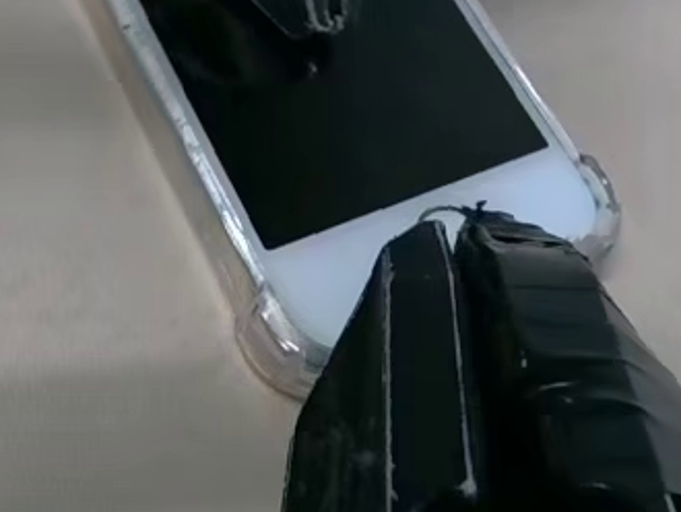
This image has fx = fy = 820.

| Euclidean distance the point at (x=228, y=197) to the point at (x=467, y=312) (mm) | 45 |
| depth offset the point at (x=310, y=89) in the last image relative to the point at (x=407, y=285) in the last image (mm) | 42 |
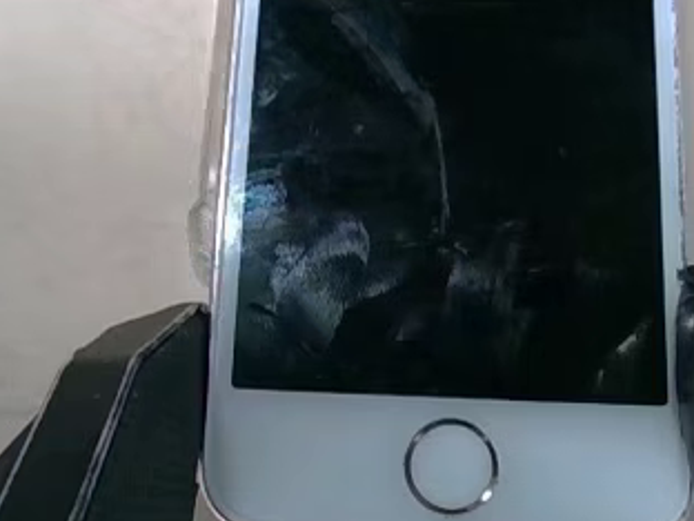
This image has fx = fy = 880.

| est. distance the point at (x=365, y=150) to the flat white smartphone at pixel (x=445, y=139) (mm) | 9 |
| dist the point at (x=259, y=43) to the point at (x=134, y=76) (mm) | 20 |
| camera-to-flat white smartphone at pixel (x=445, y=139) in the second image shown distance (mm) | 102 |
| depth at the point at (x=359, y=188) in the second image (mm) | 101 |
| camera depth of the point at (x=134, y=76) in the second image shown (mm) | 115 |
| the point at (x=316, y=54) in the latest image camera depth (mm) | 104 |
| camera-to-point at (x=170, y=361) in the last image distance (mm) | 87 |
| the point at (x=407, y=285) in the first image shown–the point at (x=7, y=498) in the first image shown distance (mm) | 54 |
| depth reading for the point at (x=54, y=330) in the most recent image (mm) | 109 |
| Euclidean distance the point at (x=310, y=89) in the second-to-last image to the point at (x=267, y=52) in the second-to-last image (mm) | 8 |
